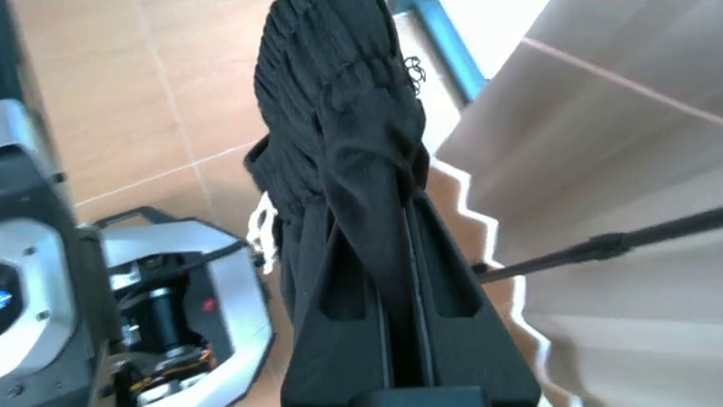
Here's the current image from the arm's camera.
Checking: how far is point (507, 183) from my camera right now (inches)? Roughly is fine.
43 inches
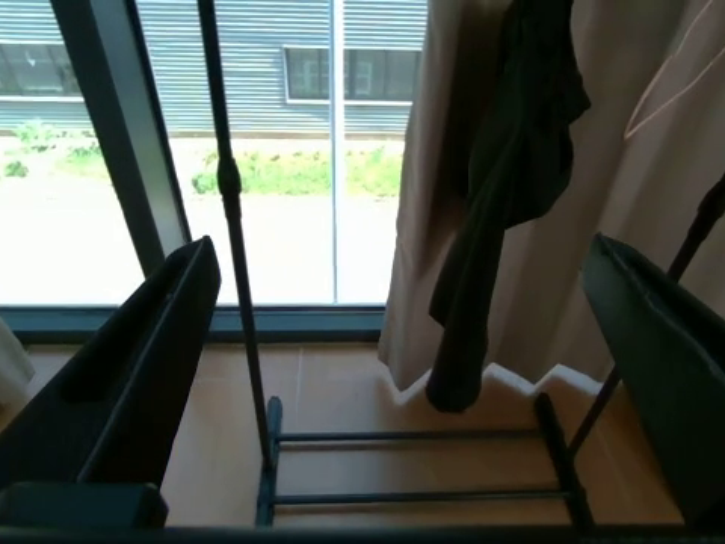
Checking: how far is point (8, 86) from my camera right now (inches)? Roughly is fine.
44 inches
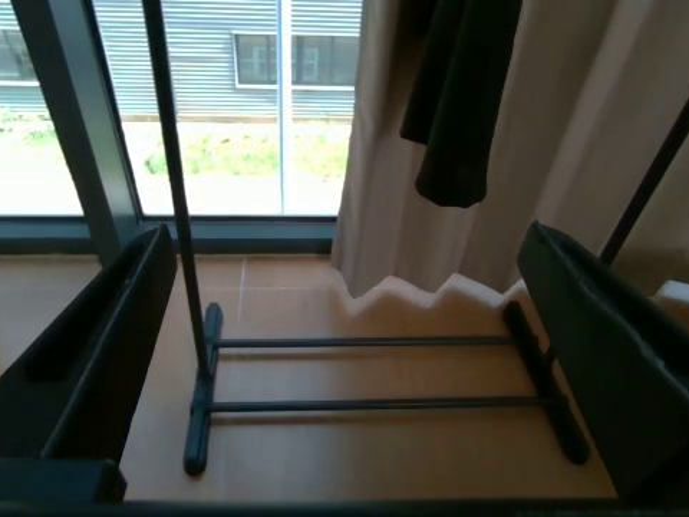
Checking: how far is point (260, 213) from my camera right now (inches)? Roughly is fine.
53 inches
